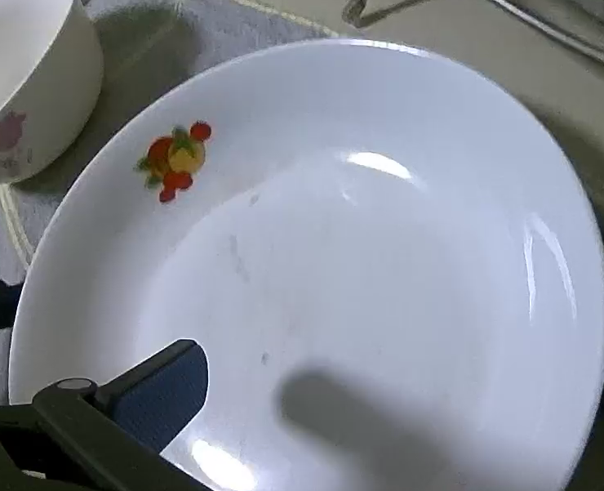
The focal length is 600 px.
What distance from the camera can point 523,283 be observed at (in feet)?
0.48

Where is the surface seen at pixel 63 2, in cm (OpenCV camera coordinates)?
(-11.6, -11.0, 25.4)

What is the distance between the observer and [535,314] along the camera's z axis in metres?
0.14

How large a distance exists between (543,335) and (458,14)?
0.14 metres

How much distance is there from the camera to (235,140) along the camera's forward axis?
0.676ft

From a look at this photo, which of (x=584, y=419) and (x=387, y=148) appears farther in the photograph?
(x=387, y=148)

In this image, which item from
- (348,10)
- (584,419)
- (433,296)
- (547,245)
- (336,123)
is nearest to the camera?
(584,419)

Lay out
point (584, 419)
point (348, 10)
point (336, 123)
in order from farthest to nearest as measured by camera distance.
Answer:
point (348, 10) > point (336, 123) > point (584, 419)

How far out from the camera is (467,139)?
0.528 feet

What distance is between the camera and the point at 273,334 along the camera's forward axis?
0.595ft

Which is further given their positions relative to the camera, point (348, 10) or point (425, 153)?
point (348, 10)

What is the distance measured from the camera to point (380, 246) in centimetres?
17.9

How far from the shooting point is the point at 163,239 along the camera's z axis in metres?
0.21

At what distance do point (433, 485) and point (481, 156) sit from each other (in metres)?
0.09

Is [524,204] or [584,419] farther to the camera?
[524,204]

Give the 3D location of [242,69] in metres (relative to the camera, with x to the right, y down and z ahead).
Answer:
(-0.021, -0.058, 0.197)

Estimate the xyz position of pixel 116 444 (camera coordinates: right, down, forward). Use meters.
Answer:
(-0.026, 0.027, 0.076)

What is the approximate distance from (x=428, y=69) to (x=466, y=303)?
0.07 metres

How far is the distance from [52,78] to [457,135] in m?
0.17

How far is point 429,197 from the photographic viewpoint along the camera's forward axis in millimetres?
174

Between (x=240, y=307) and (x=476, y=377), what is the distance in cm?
7.7

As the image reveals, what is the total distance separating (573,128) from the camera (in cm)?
17.5

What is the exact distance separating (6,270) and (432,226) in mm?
191
